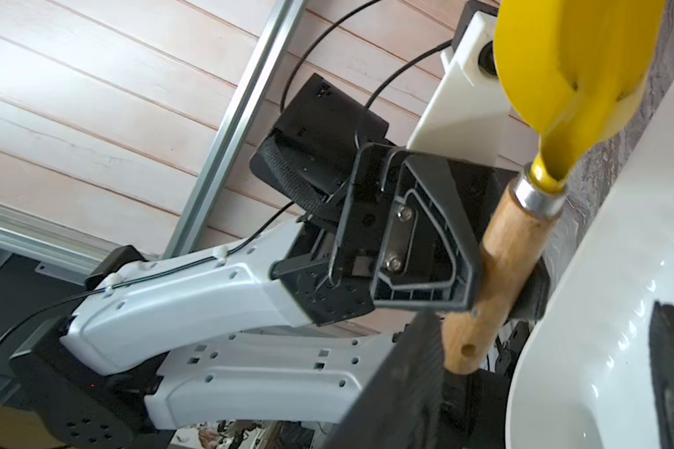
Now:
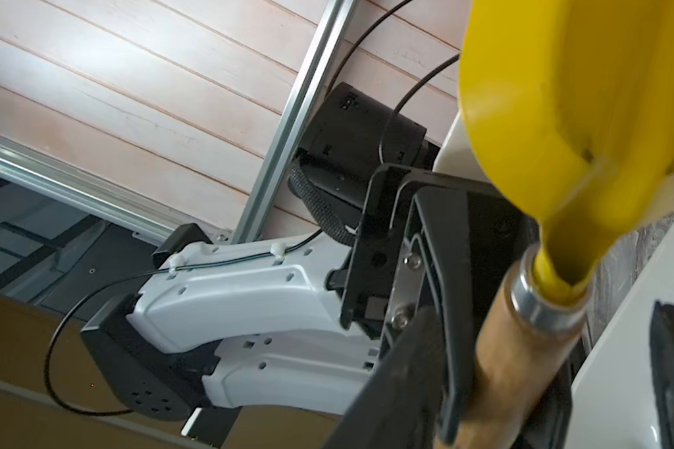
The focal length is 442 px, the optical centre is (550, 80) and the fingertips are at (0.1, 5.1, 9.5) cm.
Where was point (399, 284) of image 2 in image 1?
[391, 235]
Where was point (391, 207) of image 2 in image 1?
[381, 173]
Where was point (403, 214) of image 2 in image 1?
[393, 177]
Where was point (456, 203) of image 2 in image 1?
[440, 165]
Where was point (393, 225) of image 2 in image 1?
[385, 187]
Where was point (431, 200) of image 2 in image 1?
[419, 163]
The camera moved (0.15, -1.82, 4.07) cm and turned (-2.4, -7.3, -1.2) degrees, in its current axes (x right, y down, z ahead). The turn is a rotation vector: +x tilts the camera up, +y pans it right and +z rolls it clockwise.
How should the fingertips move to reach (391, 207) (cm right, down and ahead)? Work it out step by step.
In image 1: (381, 173)
Lens distortion: small
With the camera's turn undone = (381, 173) rotated by (2.4, 7.3, 1.2) degrees = (442, 148)
Disparity in y = 148 - 207 = -59 px
Pixels from centre = 148 - 80 = 68 px
Depth = (focal length * move down - pixels from centre * move ahead) / disparity = (442 * (-1.82) - 68 * 4.07) / (-59) = (-804.44 - 276.76) / (-59) = -1081.2 / (-59) = 18.3 cm
Right of the camera ≈ -6.6 cm
Down from the camera ≈ 4.9 cm
From the fingertips = (right, down, depth) - fingertips = (-6.6, 4.9, 18.3) - (0.1, 5.1, 9.5) = (-6.7, -0.2, 8.8) cm
Would the fingertips close on that exact spot? no
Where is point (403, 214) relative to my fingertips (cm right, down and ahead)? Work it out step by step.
In image 1: (393, 177)
Lens distortion: small
With the camera's turn undone = (393, 177) rotated by (2.4, 7.3, 1.2) degrees = (453, 152)
Disparity in y = 152 - 214 = -62 px
Pixels from centre = 152 - 80 = 72 px
Depth = (focal length * move down - pixels from centre * move ahead) / disparity = (442 * (-1.82) - 72 * 4.07) / (-62) = (-804.44 - 293.04) / (-62) = -1097.48 / (-62) = 17.7 cm
Right of the camera ≈ -5.9 cm
Down from the camera ≈ 5.0 cm
From the fingertips = (right, down, depth) - fingertips = (-5.9, 5.0, 17.7) - (0.1, 5.1, 9.5) = (-6.0, -0.1, 8.2) cm
Would the fingertips close on that exact spot? no
